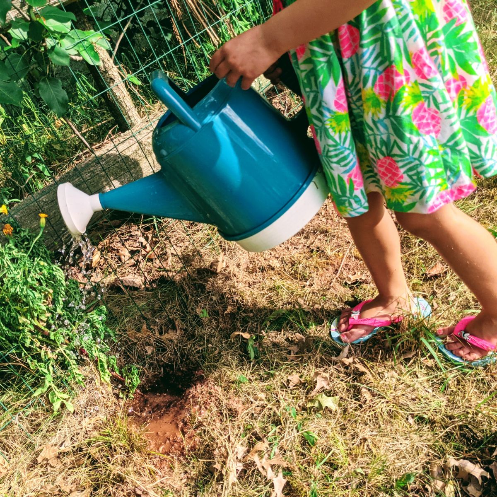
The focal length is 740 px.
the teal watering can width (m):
0.222
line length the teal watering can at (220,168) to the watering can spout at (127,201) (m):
0.150
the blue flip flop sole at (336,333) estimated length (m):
0.176
